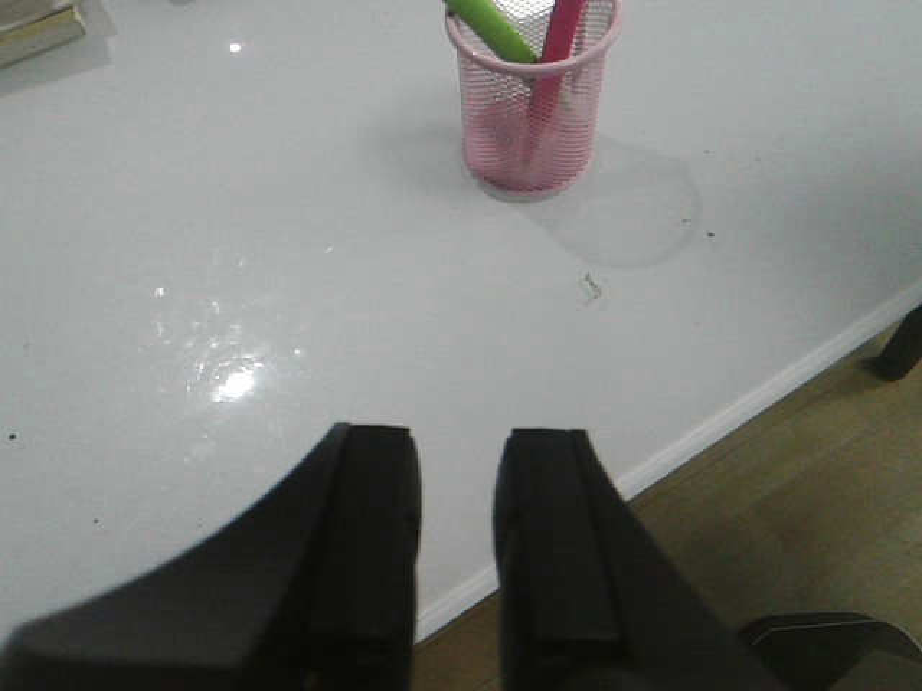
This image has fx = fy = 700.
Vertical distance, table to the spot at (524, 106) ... 7 centimetres
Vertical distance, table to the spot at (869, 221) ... 0 centimetres
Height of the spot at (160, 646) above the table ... 27 centimetres
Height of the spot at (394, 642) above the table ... 26 centimetres
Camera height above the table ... 34 centimetres
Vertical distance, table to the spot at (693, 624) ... 25 centimetres
